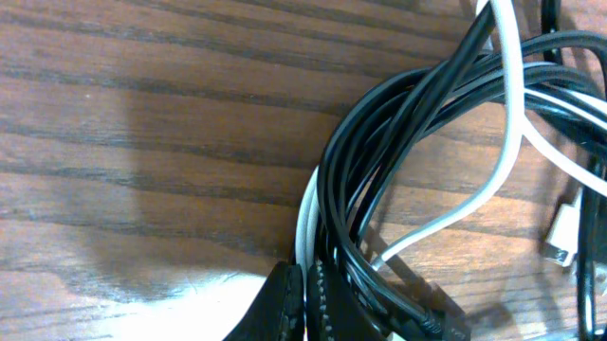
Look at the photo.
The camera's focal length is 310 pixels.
Query: What depth does the camera see the spot at x=547, y=167 at? Roughly is fine.
Result: Somewhere near 5 in.
Query: how far away is the spot at x=81, y=17 from the camera in this shot
Roughly is fine.
Result: It's about 3 in away.
Query: Estimate depth: the spot at x=303, y=244. Roughly is fine.
Result: It's about 4 in away.
Query: Please compute the straight-line distance between the spot at x=547, y=167 and the spot at x=273, y=196. Roughly is fine.
Result: About 4 in, straight-line.
Query: For this image, is the spot at x=273, y=196 less than 5 in away from the camera?
Result: yes
